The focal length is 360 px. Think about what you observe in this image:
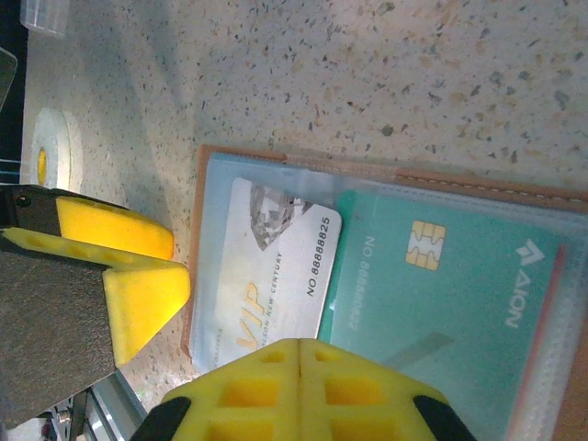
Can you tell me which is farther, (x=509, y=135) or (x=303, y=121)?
(x=303, y=121)

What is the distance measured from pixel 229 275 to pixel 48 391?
7.0 centimetres

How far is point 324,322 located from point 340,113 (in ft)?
0.223

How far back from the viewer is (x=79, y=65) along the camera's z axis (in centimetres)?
31.4

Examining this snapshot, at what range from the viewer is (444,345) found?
9.0cm

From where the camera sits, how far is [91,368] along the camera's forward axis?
0.115 meters

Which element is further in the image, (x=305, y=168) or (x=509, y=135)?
(x=305, y=168)

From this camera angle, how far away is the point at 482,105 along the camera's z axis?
88mm

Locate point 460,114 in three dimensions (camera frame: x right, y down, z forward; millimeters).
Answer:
(43, -28, 92)

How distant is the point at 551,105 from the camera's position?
7.8 centimetres

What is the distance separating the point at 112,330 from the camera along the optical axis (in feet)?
0.379

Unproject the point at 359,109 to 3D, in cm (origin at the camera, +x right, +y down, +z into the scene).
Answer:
(2.0, -3.6, 11.3)

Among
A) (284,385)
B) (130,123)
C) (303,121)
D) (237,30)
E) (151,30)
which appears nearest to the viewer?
(284,385)

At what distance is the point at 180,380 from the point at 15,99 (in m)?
0.557

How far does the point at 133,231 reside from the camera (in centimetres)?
19.0

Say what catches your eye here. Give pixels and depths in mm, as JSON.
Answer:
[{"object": "white VIP card", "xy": [271, 266], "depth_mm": 131}, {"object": "teal chip card", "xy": [450, 295], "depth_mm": 89}]

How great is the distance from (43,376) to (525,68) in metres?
0.157

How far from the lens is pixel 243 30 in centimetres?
15.4
